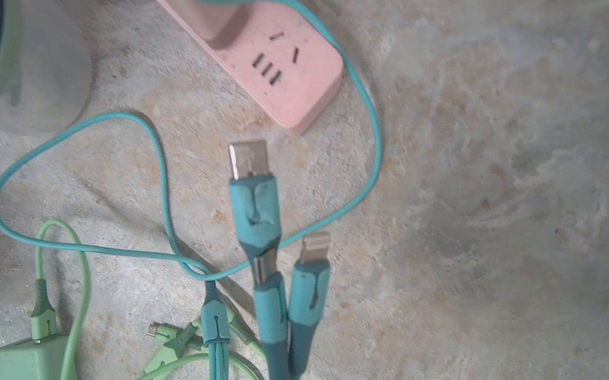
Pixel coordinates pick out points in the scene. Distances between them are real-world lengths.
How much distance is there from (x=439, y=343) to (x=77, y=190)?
255 millimetres

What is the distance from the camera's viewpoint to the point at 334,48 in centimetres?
17.0

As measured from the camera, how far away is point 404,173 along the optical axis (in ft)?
0.618

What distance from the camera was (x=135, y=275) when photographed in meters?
0.200

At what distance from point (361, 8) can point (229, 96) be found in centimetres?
9.1

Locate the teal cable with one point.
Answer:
(270, 317)

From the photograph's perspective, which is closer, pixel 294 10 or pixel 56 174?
pixel 294 10

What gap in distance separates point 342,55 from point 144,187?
14.6cm

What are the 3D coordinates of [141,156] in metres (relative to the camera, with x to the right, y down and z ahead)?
(-0.110, -0.020, 0.205)

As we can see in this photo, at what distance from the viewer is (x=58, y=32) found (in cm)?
18.3

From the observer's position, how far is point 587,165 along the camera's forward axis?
0.180 metres

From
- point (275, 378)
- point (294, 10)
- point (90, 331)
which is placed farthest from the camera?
point (90, 331)

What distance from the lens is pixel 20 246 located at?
0.691 ft

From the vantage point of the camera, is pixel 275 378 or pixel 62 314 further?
pixel 62 314

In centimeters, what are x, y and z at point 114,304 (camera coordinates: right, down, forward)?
(-13.3, 7.5, 20.0)

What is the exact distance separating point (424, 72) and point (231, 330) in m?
0.186

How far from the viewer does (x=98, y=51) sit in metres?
0.214

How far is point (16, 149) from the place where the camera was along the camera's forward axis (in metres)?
0.216
